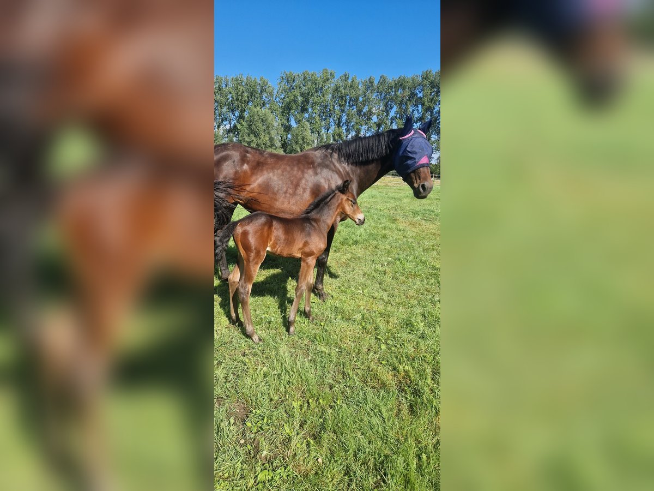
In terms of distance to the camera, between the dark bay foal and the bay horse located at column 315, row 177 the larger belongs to the bay horse.
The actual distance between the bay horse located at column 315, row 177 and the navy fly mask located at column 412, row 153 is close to 3 ft.
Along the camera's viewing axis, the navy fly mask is 10 ft out.
